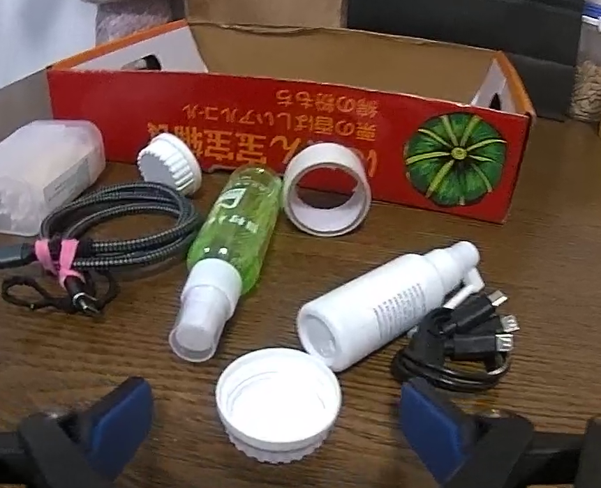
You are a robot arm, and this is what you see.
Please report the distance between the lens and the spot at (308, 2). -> about 55.1 centimetres
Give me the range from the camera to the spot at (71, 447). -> about 7.4 centimetres
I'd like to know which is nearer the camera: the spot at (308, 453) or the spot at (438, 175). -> the spot at (308, 453)
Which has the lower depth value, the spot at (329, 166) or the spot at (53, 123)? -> the spot at (329, 166)
